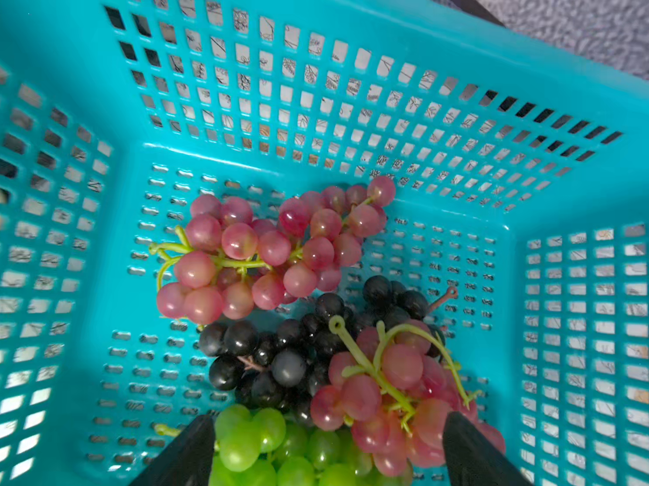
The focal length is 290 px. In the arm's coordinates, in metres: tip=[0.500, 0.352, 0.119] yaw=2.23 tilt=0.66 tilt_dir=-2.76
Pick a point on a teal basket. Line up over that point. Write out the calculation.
Teal basket: pixel (81, 113)
Going straight down, the gripper lands at: (300, 384)
Gap right in the picture ≈ -0.119 m
Gap up in the picture ≈ 0.132 m
Picture right, in the arm's axes = (cos(yaw), sin(yaw)) = (cos(2.23), sin(2.23)) = (-0.612, 0.790)
Picture up, in the arm's axes = (-sin(yaw), cos(yaw)) = (-0.790, -0.612)
Move = gap right × picture right + gap up × picture up = -0.119 × (-0.612, 0.790) + 0.132 × (-0.790, -0.612) = (-0.031, -0.175) m
New position = tip + move = (0.500, 0.352) + (-0.031, -0.175) = (0.469, 0.177) m
Length of the move = √((-0.031)² + (-0.175)²) = 0.178 m
Lined up to begin with (within 0.02 m)? 0.178 ≥ 0.02, so no
